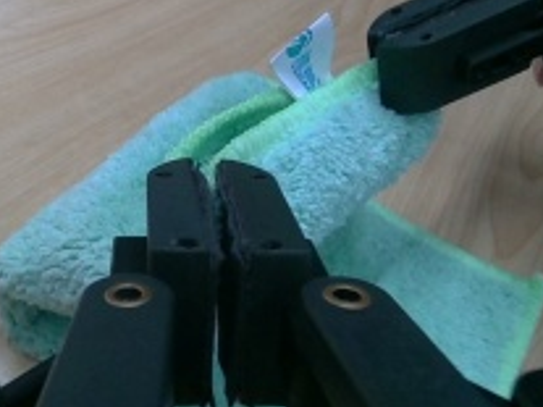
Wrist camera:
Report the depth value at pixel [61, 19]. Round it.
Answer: about 0.27 meters
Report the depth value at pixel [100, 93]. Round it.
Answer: about 0.24 meters
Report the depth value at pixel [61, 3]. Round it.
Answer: about 0.28 meters
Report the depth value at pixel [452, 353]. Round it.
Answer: about 0.20 meters
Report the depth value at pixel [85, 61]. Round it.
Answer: about 0.25 meters
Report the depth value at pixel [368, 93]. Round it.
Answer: about 0.16 meters
